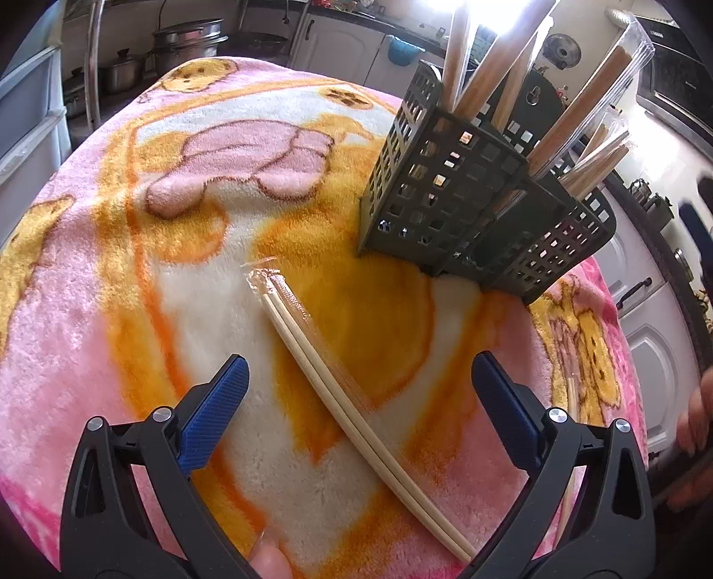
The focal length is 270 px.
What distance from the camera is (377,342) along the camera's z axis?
14.8 cm

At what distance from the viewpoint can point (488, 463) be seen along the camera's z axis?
12.4 cm

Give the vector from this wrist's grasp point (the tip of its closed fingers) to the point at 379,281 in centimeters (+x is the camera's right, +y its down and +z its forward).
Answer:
(1.5, -3.6, 4.2)

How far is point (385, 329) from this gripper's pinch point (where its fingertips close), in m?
0.031

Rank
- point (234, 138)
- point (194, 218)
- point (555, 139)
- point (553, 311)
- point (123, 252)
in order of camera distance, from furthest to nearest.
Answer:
point (553, 311), point (234, 138), point (194, 218), point (123, 252), point (555, 139)

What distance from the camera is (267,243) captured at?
0.159 metres

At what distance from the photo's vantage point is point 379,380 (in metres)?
0.136

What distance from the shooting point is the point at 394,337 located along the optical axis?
153 millimetres

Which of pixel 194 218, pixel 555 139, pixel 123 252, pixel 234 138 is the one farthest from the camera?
pixel 234 138

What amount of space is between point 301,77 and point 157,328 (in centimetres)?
46.3

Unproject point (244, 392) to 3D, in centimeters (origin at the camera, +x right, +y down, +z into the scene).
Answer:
(-4.8, 4.6, 10.4)

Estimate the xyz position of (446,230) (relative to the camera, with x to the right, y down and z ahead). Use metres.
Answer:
(0.057, -0.033, 0.164)

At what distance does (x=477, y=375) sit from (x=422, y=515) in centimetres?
7.7

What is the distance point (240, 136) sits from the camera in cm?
21.5

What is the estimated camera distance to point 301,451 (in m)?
0.104

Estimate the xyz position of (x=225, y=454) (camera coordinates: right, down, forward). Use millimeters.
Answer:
(-56, 73, 91)

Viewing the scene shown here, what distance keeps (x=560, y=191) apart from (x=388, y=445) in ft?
0.599

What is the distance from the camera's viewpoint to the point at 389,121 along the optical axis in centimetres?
34.6

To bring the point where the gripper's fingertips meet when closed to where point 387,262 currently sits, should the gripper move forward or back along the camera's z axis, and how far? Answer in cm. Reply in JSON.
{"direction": "forward", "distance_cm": 5.3}

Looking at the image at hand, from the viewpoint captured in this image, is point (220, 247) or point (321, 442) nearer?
point (321, 442)

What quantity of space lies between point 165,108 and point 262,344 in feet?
1.014

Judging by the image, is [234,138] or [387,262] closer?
[387,262]

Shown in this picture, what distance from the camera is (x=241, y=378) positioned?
4.06 inches

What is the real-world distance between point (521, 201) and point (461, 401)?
0.409ft

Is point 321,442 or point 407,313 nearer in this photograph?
point 321,442

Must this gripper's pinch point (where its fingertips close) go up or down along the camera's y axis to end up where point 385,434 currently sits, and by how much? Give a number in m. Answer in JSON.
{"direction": "down", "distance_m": 0.039}
